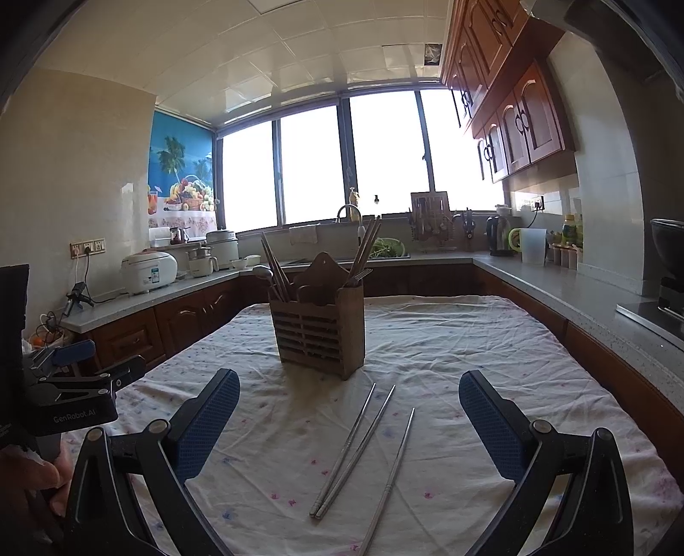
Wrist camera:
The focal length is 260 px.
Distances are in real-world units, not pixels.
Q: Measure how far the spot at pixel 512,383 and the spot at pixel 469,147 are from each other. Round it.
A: 2.10 meters
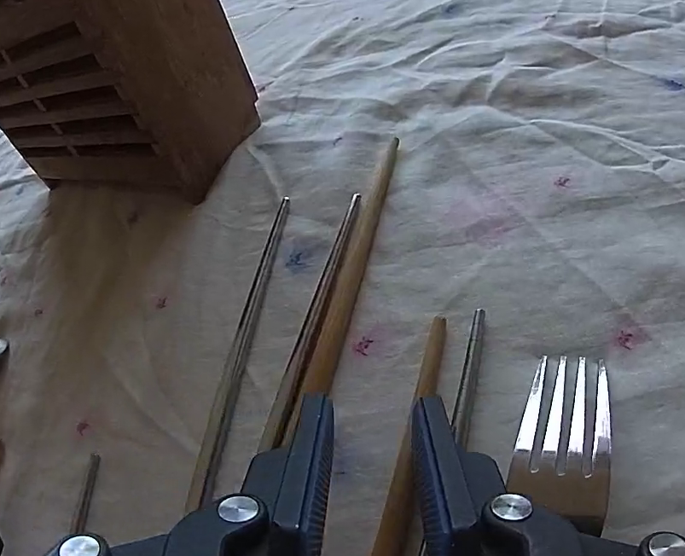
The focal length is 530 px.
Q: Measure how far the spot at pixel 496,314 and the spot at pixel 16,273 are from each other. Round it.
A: 0.24 meters
